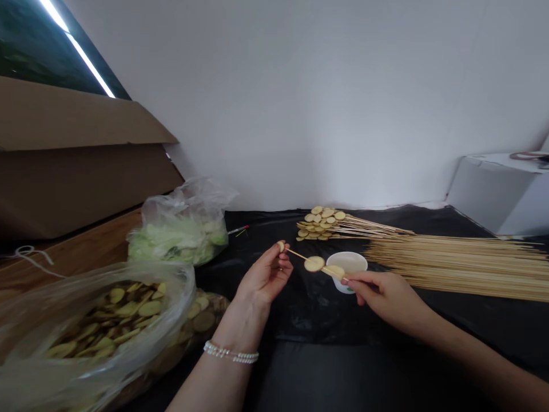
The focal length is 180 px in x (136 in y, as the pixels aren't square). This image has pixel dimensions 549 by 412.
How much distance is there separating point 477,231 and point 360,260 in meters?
0.40

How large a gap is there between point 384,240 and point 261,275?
0.34 metres

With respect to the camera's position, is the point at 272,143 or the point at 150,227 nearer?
the point at 150,227

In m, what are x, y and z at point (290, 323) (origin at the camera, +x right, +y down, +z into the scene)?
(0.027, 0.256, 0.288)

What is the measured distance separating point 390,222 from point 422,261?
0.21 m

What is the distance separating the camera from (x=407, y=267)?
1.060 ft

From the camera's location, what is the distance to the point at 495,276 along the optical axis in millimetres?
245

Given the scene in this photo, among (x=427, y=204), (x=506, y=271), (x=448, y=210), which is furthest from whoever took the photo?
(x=427, y=204)

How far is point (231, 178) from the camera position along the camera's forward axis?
74.1 centimetres

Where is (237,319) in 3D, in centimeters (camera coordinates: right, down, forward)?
(-4.6, 19.7, 24.4)

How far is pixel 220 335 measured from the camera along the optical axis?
0.785 feet

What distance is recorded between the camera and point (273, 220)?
710 mm

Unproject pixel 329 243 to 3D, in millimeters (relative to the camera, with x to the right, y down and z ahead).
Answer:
(155, 140, 476)

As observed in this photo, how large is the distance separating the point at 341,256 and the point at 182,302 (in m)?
0.27

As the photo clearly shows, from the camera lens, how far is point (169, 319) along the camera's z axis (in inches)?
10.06

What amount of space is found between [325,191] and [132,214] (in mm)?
560

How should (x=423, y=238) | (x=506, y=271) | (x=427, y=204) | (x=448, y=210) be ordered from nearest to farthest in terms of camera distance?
1. (x=506, y=271)
2. (x=423, y=238)
3. (x=448, y=210)
4. (x=427, y=204)

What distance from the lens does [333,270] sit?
0.28 m

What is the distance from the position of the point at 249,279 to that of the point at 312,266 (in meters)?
0.10

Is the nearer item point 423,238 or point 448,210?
point 423,238

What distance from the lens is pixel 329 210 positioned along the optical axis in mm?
535

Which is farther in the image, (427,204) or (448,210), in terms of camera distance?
(427,204)

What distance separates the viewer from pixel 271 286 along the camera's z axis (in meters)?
0.28
